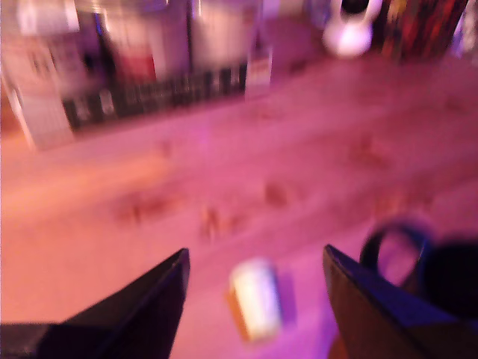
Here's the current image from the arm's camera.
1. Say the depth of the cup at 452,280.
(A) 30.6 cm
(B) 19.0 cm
B
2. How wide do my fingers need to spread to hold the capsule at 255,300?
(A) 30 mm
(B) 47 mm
A
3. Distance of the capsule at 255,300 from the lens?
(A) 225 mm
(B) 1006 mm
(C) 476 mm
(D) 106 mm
A
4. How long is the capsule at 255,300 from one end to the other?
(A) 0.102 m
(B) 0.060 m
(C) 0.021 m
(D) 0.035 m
B
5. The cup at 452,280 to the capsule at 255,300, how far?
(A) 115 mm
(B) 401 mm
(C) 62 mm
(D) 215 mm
A
